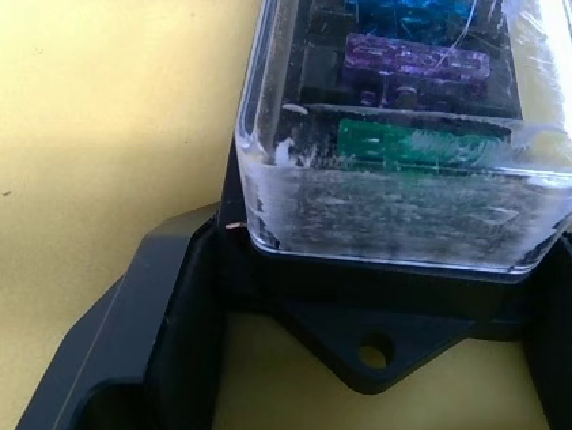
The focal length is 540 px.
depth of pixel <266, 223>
6.9 cm.
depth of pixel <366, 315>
7.9 cm.
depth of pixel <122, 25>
13.3 cm.
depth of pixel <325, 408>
8.7 cm.
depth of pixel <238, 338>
8.9 cm.
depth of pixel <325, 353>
8.2 cm.
